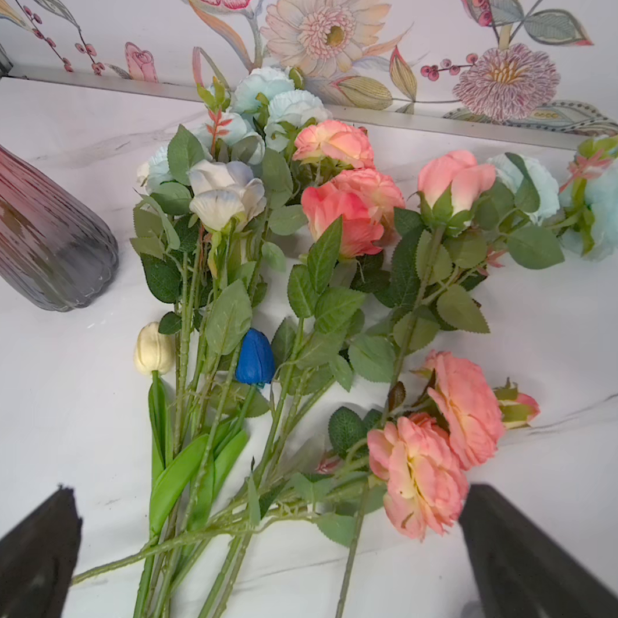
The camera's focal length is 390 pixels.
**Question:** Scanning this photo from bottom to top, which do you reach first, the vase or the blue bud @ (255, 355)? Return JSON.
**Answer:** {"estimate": "the blue bud"}

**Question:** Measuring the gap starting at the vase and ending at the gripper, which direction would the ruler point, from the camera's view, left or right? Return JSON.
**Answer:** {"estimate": "right"}

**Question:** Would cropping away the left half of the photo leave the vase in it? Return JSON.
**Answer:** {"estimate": "no"}

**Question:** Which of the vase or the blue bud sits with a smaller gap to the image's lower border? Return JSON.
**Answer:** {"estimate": "the blue bud"}

